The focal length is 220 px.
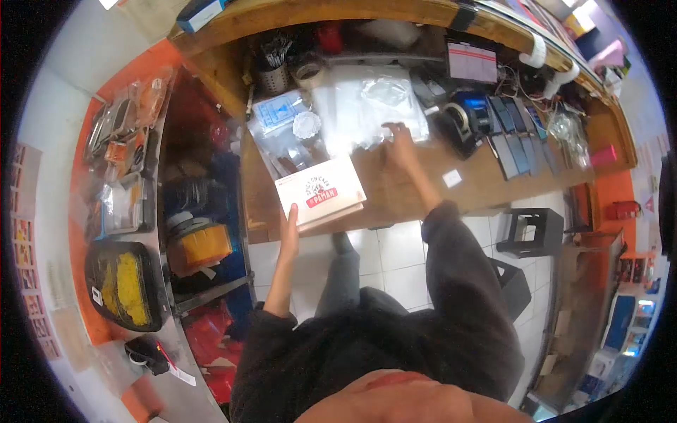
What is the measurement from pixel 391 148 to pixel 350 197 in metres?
0.168

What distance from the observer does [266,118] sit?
0.575 meters

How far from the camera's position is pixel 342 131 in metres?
0.583

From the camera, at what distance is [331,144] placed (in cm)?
58.5

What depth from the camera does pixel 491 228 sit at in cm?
142.2

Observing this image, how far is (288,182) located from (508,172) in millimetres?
729

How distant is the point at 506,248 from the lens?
1.327 meters

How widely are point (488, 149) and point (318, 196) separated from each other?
61.0cm

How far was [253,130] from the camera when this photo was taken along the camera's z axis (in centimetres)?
58.1

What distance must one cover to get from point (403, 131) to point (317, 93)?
11.71 inches

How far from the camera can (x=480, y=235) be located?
1454 millimetres

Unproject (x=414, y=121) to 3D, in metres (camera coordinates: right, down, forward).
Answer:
(0.206, -0.247, 0.579)

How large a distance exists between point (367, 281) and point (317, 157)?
1006 millimetres

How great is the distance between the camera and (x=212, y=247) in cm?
112.3

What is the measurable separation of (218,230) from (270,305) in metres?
0.962

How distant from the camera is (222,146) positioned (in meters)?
1.236

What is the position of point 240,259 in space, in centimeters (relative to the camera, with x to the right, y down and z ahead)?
(-67.2, 34.5, 126.5)

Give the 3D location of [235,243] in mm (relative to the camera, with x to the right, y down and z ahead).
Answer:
(-691, 239, 1250)
